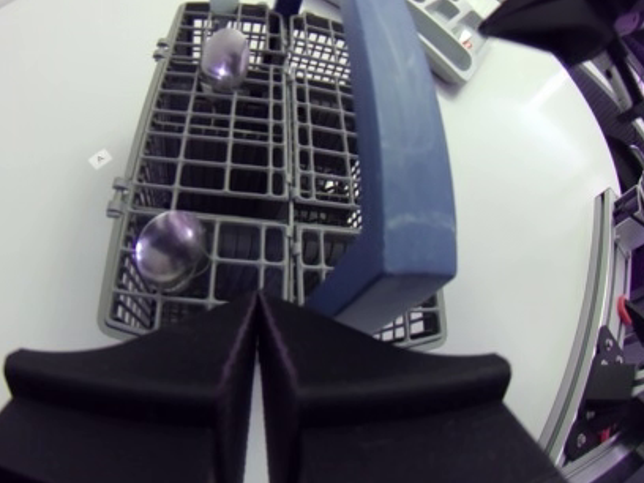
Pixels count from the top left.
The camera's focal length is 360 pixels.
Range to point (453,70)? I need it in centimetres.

40.7

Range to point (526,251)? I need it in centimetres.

37.2

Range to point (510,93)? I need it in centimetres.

50.9

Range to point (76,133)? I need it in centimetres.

25.2

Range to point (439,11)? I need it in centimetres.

52.3

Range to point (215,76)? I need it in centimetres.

16.1

